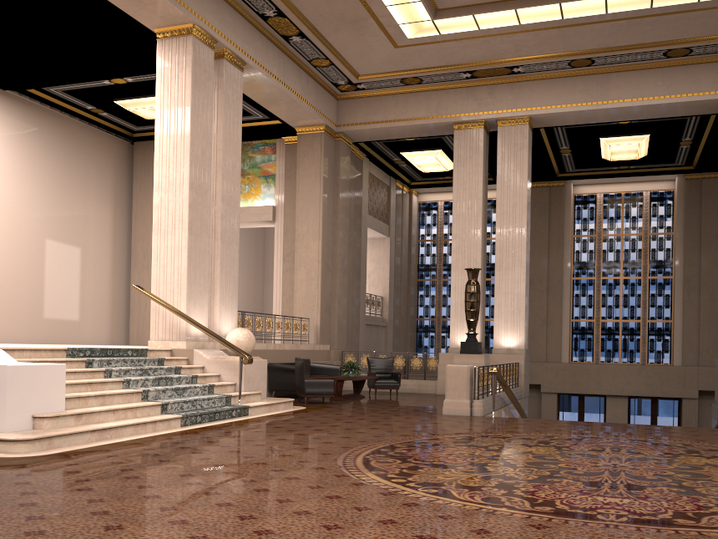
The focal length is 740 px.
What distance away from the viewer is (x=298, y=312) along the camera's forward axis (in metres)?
17.8

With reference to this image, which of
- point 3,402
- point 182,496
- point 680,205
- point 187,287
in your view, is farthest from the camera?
point 680,205

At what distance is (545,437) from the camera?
8961 millimetres

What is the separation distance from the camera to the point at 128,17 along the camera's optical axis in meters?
12.4

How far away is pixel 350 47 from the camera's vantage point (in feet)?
52.1

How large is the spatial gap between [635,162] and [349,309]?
943 centimetres

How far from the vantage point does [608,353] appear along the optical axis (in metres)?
22.9

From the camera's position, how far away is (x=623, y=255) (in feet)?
75.7

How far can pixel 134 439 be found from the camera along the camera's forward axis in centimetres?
792

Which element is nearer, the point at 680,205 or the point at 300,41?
the point at 300,41

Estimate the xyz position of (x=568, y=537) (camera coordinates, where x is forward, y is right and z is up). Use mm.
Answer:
(4088, 1202, -1530)

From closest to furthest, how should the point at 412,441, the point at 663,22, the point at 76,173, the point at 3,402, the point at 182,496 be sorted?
the point at 182,496
the point at 3,402
the point at 412,441
the point at 663,22
the point at 76,173

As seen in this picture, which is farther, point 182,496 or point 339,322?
point 339,322

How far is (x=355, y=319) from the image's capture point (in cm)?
1984

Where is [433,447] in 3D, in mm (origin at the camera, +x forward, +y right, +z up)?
(7828, 810, -1924)

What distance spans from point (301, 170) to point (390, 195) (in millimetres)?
5515

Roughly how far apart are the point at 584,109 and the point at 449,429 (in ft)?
31.7

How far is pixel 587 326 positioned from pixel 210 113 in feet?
48.4

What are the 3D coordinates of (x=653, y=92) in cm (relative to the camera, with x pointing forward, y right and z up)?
(1610, 626, 373)

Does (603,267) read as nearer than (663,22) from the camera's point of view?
No

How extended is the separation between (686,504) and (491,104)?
13.3m

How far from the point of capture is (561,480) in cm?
600

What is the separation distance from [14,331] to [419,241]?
13.6m
